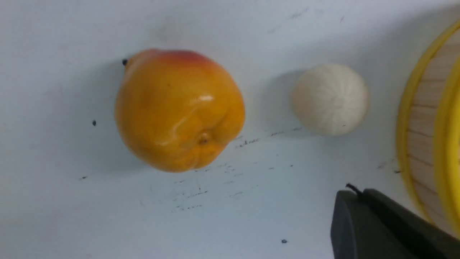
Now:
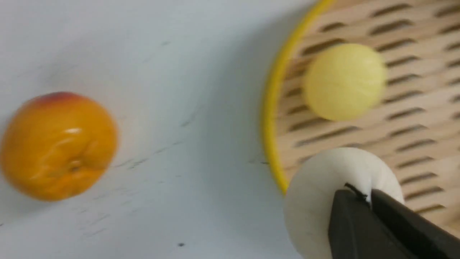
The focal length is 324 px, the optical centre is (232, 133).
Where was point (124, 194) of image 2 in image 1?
[228, 174]
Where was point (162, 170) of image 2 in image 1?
[275, 155]
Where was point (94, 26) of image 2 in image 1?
out of view
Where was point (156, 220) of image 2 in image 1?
[257, 208]
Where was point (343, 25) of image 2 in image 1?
out of view
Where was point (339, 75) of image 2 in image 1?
out of view
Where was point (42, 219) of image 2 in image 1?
[136, 184]
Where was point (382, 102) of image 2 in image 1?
out of view
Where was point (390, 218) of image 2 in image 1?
on the gripper
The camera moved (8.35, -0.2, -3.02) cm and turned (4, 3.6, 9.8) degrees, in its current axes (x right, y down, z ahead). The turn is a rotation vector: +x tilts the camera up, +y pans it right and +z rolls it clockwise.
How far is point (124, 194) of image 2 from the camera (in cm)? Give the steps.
Match in image 1: (228, 174)
Lens distortion: small
With the camera's turn undone = (228, 174) rotated by (-4, -3.6, -9.8) degrees = (217, 199)
Parallax in x = 217 - 124 = 93 px
Pixels from centre = 217 - 232 = -15 px
Depth = (focal length × move right - pixels from centre × move ahead) / parallax = (324 × 8.35 - (-15) × (-3.02)) / 93 = (2705.4 - 45.3) / 93 = 2660.1 / 93 = 28.6 cm
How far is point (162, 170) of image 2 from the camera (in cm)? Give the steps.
Match in image 1: (275, 155)
Lens distortion: small
With the camera's turn undone = (275, 155) rotated by (-4, -3.6, -9.8) degrees = (260, 172)
Parallax in x = 260 - 162 = 98 px
Pixels from centre = 260 - 232 = 28 px
Depth = (focal length × move right - pixels from centre × move ahead) / parallax = (324 × 8.35 - 28 × (-3.02)) / 98 = (2705.4 - (-84.56)) / 98 = 2789.96 / 98 = 28.5 cm
